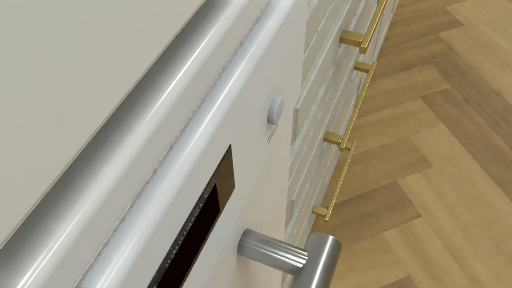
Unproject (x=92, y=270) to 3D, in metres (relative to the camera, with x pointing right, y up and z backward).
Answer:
(-0.049, -0.038, -0.135)

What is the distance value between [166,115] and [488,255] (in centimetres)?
105.3

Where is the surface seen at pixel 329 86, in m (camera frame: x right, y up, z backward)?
(0.092, 0.072, -0.572)

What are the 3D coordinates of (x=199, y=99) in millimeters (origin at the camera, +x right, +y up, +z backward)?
(-21, 16, -167)

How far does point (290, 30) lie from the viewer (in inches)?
9.19

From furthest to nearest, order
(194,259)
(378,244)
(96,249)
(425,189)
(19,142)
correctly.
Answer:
(425,189) → (378,244) → (194,259) → (96,249) → (19,142)

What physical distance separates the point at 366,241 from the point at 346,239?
4.5cm

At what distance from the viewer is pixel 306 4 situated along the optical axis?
0.248 metres

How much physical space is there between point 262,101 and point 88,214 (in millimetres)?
120

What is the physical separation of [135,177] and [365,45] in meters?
0.426

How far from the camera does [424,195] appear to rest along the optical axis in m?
1.109

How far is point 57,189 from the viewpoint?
0.405ft

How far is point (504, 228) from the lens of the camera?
3.447 ft

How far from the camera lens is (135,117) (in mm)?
139

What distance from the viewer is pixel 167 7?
11.7cm

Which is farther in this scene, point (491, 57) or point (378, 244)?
point (491, 57)

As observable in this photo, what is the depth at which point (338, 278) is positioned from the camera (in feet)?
3.225

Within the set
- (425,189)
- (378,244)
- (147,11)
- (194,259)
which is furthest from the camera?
(425,189)

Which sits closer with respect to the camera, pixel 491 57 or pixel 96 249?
pixel 96 249

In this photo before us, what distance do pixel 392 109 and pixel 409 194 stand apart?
281 mm

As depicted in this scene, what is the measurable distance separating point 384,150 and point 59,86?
3.837 feet

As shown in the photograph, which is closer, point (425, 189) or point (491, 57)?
point (425, 189)

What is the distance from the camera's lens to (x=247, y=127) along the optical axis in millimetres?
214
